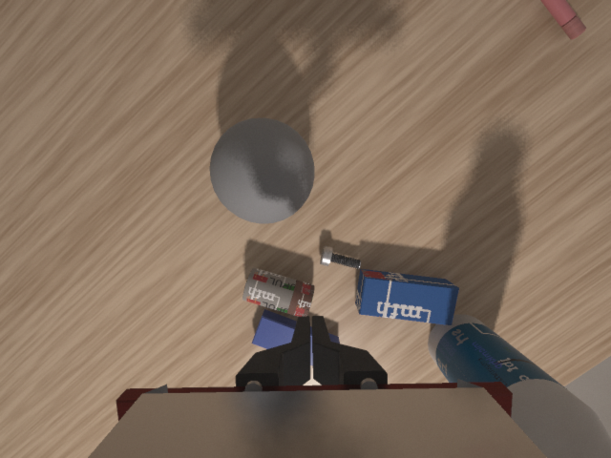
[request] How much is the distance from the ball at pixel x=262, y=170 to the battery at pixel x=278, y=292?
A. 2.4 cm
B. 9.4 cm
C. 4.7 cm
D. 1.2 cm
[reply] B
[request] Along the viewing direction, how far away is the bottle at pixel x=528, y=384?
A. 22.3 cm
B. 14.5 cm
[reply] B
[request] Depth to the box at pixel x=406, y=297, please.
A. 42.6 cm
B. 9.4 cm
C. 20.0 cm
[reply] C
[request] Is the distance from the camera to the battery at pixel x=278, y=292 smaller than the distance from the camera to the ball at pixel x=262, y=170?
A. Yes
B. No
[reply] B
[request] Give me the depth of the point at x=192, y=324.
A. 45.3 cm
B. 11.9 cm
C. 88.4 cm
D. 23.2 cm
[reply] D
